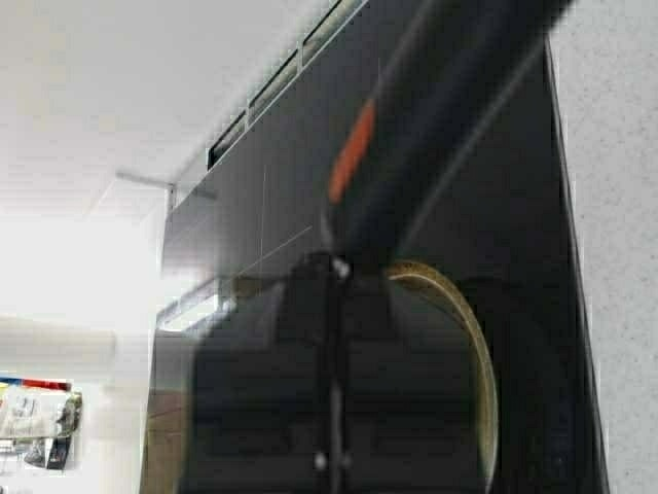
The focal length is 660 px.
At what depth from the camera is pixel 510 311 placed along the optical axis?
0.386m

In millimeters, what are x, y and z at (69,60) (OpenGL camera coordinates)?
(-348, 206, -784)

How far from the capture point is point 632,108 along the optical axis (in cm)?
34.7

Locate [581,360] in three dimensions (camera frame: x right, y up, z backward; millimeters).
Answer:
(115, -67, -342)

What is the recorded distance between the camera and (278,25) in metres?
0.711

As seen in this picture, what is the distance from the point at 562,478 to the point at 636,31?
23.9 cm

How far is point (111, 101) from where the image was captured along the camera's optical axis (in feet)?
2.884

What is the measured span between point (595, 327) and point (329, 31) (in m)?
0.439

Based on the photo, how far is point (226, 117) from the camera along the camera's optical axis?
34.17 inches

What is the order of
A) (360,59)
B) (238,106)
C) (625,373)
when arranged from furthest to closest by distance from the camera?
(238,106)
(360,59)
(625,373)

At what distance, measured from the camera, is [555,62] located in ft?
1.307

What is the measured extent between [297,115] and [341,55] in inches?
3.43

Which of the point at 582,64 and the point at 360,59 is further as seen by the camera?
the point at 360,59

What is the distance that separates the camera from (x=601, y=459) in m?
0.323

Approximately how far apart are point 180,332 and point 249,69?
1.150 ft

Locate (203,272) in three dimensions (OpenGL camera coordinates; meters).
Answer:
(-0.198, -0.051, -0.833)

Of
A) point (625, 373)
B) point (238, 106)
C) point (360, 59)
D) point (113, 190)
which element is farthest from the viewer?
point (113, 190)

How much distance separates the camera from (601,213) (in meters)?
0.349

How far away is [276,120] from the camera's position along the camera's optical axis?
72.8cm

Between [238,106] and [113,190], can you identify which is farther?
[113,190]

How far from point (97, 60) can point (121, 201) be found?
1.573 ft

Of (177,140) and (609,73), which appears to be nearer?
(609,73)

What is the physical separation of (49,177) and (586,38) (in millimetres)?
1008
